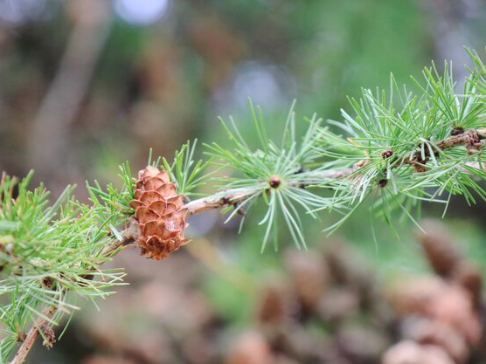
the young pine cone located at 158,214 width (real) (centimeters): 1.7
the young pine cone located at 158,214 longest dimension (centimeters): 2.9
